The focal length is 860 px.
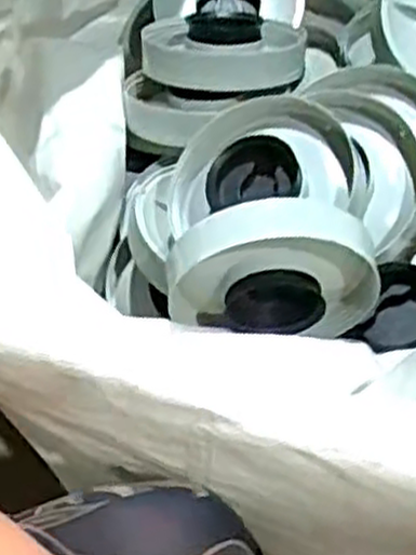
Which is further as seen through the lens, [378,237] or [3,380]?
[378,237]

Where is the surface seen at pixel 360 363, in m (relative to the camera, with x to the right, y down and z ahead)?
(0.114, 0.065, 0.649)

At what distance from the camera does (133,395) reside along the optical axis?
0.39 meters

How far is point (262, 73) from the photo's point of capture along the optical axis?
83.5cm

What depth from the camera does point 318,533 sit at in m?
0.42

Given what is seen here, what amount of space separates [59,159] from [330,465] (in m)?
0.46

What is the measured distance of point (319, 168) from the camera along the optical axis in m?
0.72

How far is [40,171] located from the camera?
75.7cm

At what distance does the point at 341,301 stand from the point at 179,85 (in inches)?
11.07

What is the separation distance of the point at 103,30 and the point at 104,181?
352 mm

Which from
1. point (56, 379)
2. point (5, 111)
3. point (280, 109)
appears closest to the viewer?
point (56, 379)

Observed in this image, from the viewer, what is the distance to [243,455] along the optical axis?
390 mm

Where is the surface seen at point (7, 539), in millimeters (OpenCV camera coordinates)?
(-71, 92, 294)

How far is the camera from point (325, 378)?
0.61 meters

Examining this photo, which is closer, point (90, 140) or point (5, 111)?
point (90, 140)

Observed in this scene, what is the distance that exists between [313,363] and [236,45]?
354 mm

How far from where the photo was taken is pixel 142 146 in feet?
2.81

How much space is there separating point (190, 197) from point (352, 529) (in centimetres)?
40.2

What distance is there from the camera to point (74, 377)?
38.8 cm

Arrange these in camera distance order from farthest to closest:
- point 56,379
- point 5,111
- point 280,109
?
point 5,111 > point 280,109 > point 56,379

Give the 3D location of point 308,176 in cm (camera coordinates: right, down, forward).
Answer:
(7.8, -7.8, 69.6)
